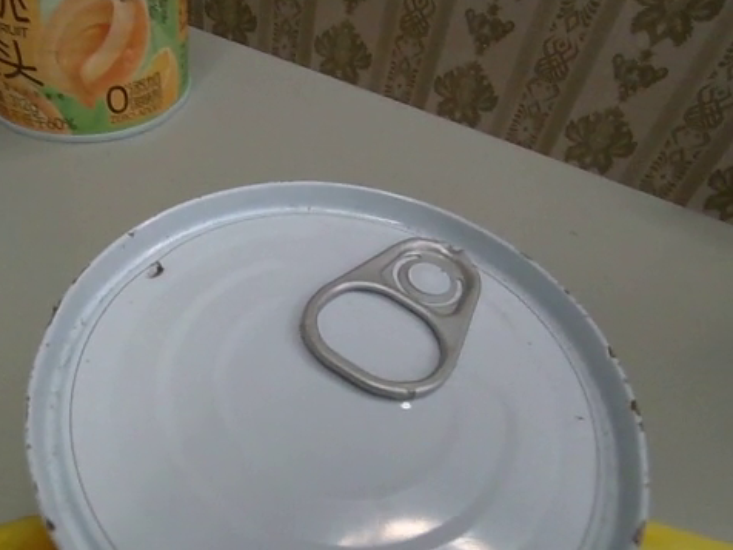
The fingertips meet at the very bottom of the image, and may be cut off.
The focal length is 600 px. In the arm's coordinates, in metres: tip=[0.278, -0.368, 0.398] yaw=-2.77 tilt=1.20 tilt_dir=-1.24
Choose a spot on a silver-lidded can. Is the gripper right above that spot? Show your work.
Silver-lidded can: at (334, 441)
Going straight down, the gripper lands at: (309, 539)
Gap right in the image: about 0.001 m
Gap up in the image: about 0.000 m
Image right, in the arm's axes = (cos(yaw), sin(yaw)) = (cos(-2.77), sin(-2.77)) = (-0.932, -0.363)
Image up, in the arm's axes = (-sin(yaw), cos(yaw)) = (0.363, -0.932)
Move = gap right * image right + gap up * image up = 0.001 * (-0.932, -0.363) + 0.000 * (0.363, -0.932) = (-0.001, 0.000) m
Goal = tip + move = (0.278, -0.368) + (-0.001, 0.000) = (0.277, -0.368) m
Distance to move = sqrt((-0.001)^2 + 0.000^2) = 0.001 m
Lined up (within 0.02 m)? 0.001 < 0.02, so yes
